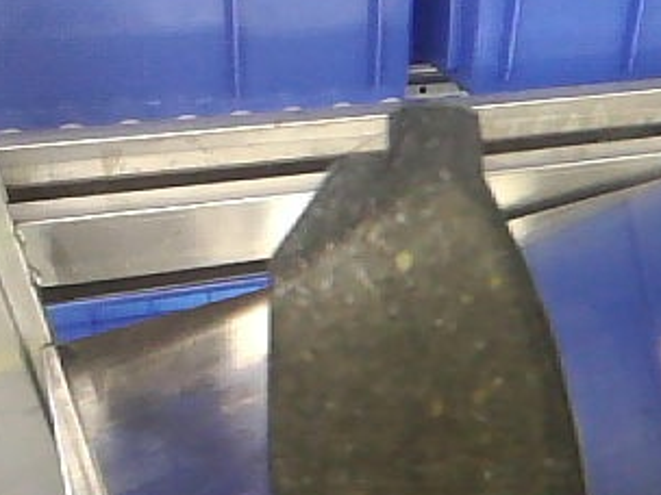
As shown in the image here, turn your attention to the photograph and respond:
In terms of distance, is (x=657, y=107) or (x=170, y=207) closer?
(x=170, y=207)

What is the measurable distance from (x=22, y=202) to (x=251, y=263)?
0.429ft

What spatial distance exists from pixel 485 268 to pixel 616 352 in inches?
17.71

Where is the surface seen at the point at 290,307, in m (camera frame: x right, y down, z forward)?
(-0.004, 0.006, 0.113)

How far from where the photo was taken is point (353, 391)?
0.370 ft

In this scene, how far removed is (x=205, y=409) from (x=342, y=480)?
0.439 metres

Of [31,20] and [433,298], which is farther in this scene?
[31,20]

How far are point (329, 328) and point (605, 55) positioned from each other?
2.294ft

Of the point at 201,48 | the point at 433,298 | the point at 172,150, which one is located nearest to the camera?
the point at 433,298

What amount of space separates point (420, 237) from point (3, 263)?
504 millimetres

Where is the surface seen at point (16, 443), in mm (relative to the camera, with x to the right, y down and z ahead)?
(-174, 111, 622)

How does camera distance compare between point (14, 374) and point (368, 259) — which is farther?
point (14, 374)

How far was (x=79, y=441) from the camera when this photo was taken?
531 millimetres

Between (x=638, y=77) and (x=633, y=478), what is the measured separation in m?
0.415

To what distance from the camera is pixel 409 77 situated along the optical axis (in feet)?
2.595

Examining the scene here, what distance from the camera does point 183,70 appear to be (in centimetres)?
72.9

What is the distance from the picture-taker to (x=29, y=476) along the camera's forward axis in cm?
63.4

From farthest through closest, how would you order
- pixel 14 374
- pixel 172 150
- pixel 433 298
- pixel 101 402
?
pixel 172 150 → pixel 14 374 → pixel 101 402 → pixel 433 298

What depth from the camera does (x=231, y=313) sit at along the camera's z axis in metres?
0.623

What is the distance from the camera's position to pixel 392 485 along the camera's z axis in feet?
0.370

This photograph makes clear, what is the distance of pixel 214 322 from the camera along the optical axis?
2.027 feet

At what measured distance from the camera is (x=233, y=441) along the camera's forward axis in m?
0.517

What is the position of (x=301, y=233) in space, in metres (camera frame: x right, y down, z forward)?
(-0.003, -0.002, 0.117)
